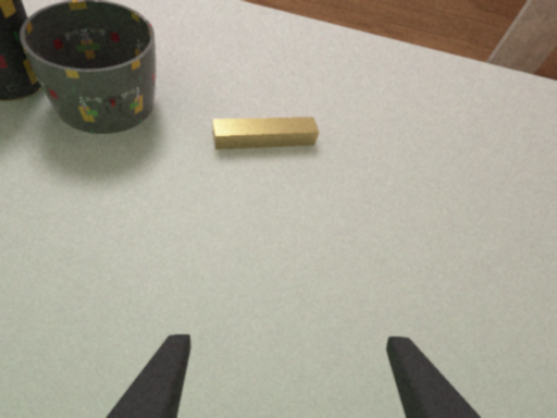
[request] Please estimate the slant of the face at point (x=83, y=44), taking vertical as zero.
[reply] 6 degrees
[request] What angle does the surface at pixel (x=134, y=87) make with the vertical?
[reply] 4 degrees
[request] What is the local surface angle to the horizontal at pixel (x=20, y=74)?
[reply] 90 degrees
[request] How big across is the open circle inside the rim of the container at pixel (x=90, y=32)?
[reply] 11.0 centimetres
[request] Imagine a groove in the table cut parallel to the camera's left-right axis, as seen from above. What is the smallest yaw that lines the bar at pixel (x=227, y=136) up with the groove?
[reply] 12 degrees
